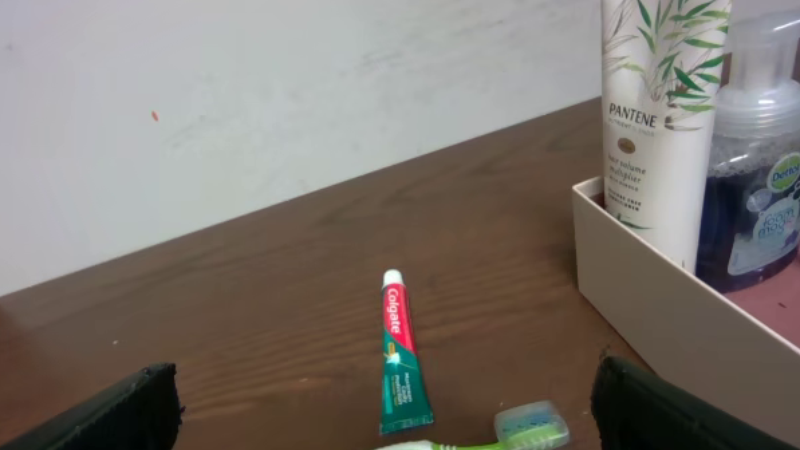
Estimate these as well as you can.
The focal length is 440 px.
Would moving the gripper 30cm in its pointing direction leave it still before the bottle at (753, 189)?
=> no
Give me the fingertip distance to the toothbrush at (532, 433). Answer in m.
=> approx. 0.181m
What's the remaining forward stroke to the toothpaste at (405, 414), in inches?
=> approx. 4.9in
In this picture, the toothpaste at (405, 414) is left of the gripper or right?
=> right
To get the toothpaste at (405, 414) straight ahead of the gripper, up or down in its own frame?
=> down
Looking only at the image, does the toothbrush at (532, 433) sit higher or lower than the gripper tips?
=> lower
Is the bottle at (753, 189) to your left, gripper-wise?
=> no
